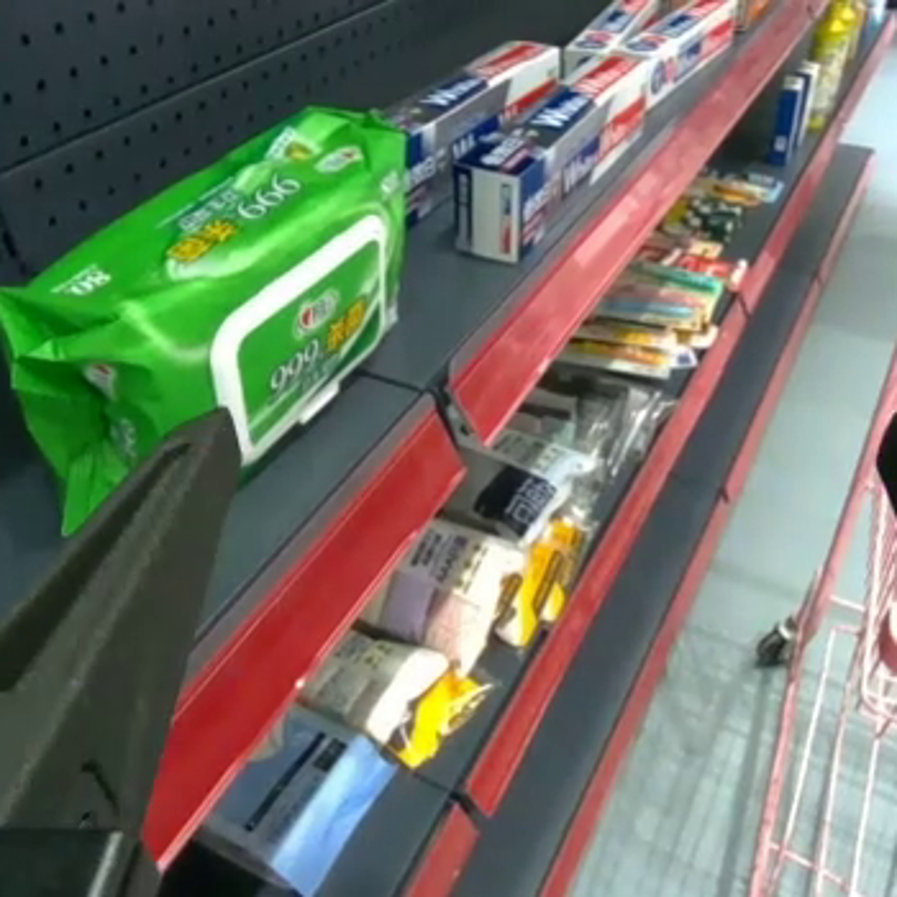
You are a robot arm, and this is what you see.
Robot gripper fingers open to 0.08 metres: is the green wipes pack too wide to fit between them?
yes
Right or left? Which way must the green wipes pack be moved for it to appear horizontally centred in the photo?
right
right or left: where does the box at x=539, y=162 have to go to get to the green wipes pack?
left
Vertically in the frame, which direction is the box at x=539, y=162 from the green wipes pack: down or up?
up
